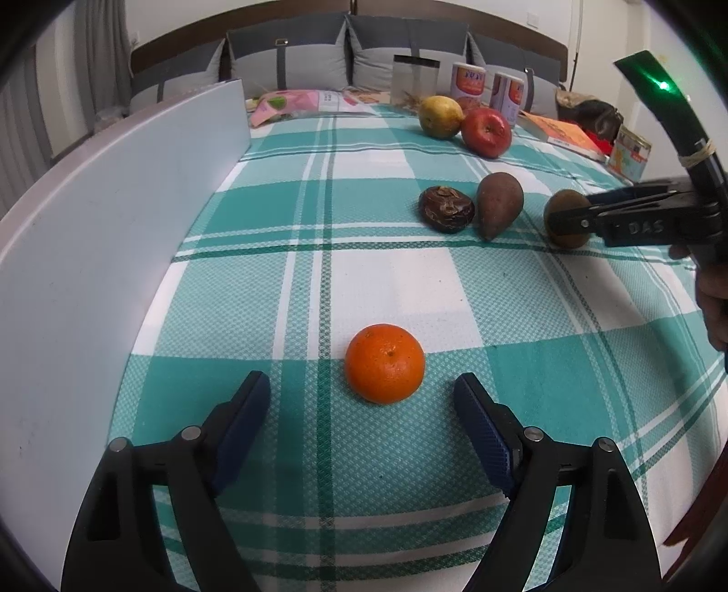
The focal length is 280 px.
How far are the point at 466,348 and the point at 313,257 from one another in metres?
0.10

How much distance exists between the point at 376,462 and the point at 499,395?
0.07 metres

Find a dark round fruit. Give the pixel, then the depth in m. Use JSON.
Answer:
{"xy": [446, 208], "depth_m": 0.180}

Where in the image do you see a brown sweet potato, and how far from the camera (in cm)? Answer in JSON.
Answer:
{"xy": [498, 210], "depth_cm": 17.4}

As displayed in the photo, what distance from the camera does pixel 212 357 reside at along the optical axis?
0.418 feet

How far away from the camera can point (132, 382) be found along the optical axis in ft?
0.37

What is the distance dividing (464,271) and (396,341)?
85mm

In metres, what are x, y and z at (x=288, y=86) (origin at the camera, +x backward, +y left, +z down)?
(-0.931, 0.316, -0.935)

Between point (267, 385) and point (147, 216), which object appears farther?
point (147, 216)

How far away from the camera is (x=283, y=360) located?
12.7 cm

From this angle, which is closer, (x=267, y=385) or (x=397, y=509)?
(x=397, y=509)

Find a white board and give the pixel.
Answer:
(114, 219)

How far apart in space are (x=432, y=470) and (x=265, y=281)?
133 mm

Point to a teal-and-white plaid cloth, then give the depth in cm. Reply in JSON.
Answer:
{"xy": [387, 283], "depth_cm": 15.9}

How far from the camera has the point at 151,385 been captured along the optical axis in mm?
114

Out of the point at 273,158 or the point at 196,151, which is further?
the point at 273,158

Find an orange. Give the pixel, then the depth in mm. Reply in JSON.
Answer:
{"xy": [385, 363], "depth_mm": 102}

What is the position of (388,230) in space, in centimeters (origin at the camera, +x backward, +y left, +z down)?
(-19.1, -1.9, -5.0)

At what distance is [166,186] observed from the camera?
0.15m

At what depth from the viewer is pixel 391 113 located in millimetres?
421

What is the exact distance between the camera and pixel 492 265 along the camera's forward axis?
170 millimetres

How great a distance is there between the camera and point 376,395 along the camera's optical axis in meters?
0.10
